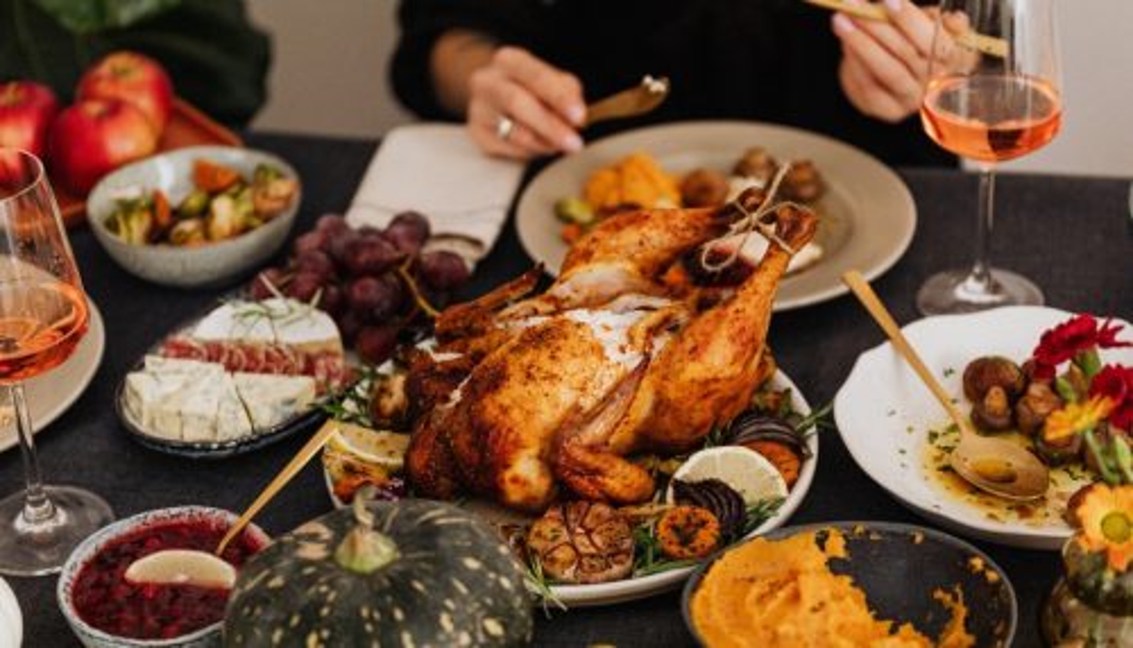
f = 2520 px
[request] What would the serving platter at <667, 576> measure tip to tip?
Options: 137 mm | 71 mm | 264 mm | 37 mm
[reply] 264 mm
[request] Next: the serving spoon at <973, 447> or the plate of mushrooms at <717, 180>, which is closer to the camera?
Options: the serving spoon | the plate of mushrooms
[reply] the serving spoon
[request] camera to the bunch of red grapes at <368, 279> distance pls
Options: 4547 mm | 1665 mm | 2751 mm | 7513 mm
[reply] 1665 mm
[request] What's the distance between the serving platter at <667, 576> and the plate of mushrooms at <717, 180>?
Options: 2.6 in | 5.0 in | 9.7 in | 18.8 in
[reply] 18.8 in
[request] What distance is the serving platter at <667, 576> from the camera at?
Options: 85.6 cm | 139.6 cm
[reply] 139.6 cm
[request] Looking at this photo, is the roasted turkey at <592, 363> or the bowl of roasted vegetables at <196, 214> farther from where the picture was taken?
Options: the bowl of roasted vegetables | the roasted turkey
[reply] the bowl of roasted vegetables
